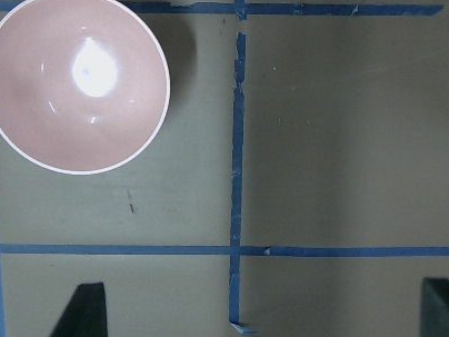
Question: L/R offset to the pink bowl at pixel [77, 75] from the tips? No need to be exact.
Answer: 14 cm left

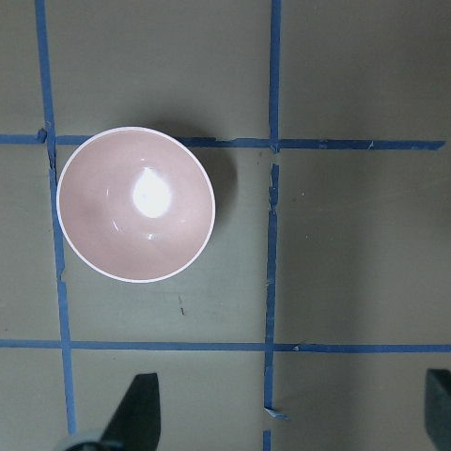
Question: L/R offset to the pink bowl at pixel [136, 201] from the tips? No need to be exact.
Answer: 14 cm left

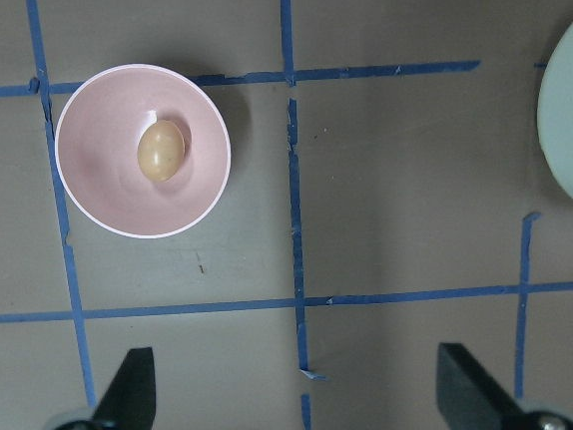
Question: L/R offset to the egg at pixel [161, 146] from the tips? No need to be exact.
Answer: 10 cm left

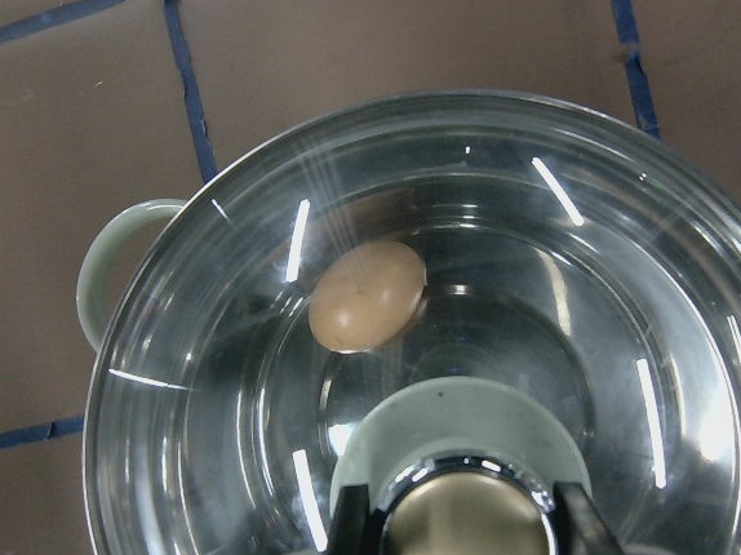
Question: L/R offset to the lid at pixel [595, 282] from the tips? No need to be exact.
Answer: 6 cm right

